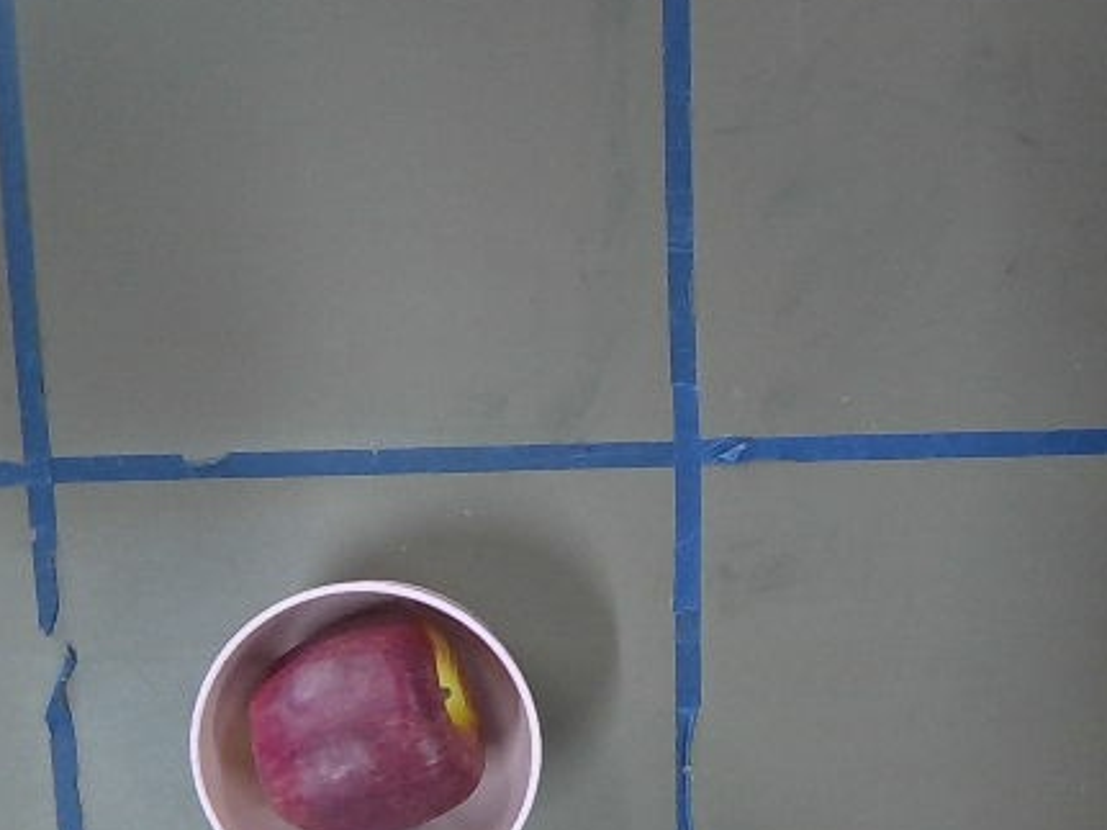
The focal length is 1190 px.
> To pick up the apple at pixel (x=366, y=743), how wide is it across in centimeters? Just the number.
7.5
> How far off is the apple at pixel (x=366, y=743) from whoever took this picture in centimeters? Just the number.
39.8
